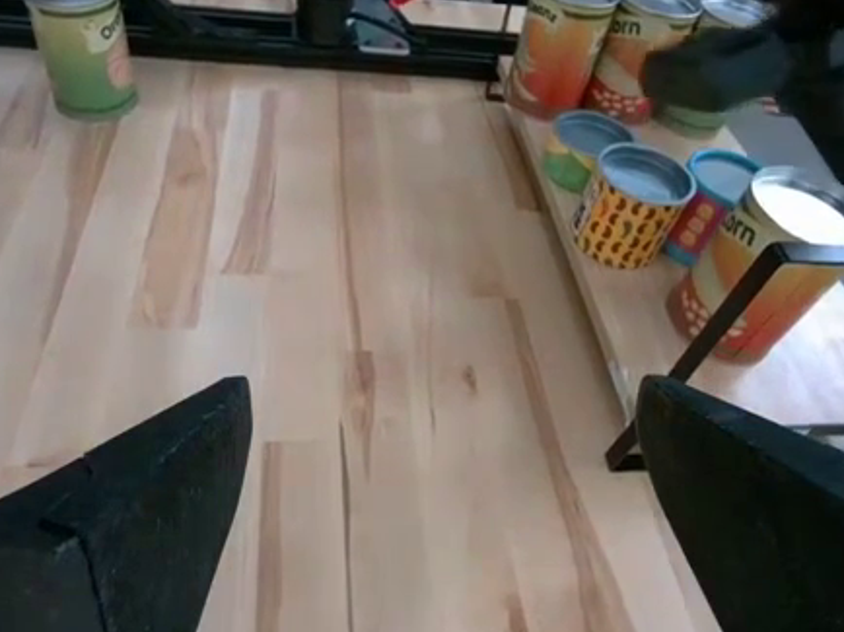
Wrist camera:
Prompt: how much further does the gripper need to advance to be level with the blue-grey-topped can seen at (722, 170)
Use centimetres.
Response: Approx. 33.8 cm.

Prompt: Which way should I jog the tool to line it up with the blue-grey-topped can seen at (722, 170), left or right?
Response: The answer is right.

